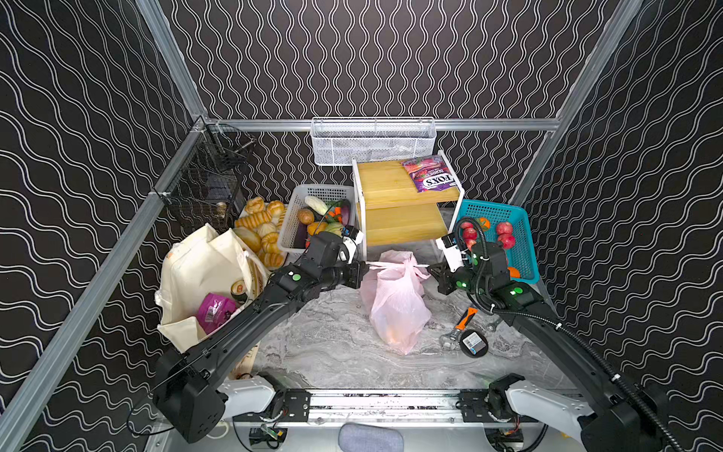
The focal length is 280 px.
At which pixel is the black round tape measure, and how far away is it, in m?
(474, 344), 0.846 m
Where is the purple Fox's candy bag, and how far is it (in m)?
(429, 174), 0.818 m
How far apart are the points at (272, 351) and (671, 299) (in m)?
0.988
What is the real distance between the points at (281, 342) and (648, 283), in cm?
96.2
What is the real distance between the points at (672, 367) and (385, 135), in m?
0.781
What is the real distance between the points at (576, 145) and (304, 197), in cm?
97.5
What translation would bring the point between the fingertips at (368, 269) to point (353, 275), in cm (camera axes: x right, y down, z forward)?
-3.8, 0.6, -9.8
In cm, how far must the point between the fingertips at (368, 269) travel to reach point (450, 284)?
21.6
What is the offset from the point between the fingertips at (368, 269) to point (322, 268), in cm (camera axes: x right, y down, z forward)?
-9.7, -2.2, -19.5
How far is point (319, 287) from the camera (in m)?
0.574
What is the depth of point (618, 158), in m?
0.733
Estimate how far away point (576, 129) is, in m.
0.897
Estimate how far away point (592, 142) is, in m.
0.823
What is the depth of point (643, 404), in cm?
38.6
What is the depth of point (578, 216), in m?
0.865
